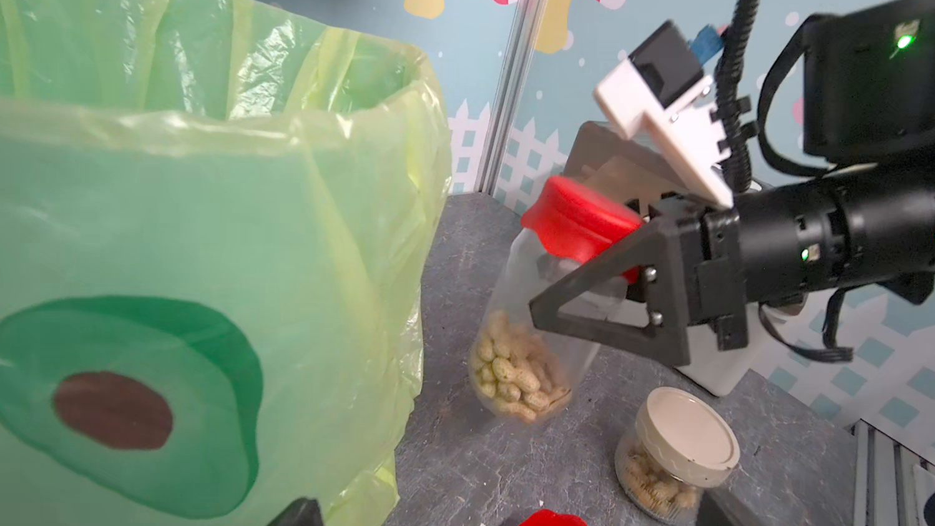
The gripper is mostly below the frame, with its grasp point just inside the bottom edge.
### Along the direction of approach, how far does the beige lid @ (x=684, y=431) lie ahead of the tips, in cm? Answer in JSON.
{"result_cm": 19.0}

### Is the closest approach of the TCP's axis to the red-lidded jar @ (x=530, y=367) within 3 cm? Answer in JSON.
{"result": false}

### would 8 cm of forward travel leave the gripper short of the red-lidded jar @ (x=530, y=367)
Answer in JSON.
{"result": true}

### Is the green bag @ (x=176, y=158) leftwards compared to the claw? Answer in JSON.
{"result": true}

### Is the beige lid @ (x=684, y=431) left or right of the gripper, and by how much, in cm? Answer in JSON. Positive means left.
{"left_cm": -14.5}

